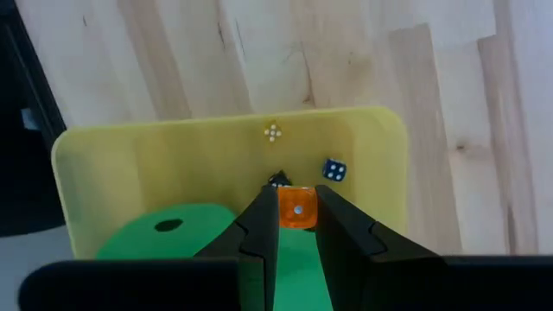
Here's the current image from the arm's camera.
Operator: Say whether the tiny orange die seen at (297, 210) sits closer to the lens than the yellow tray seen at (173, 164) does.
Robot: yes
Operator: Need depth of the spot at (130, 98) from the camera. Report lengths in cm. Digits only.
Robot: 20.8
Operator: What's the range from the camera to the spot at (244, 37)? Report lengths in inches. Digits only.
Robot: 7.8
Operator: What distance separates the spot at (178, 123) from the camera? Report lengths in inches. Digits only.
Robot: 8.3
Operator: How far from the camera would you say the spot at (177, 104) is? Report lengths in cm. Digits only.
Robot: 20.8
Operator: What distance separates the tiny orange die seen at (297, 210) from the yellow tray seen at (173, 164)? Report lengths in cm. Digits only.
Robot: 14.5
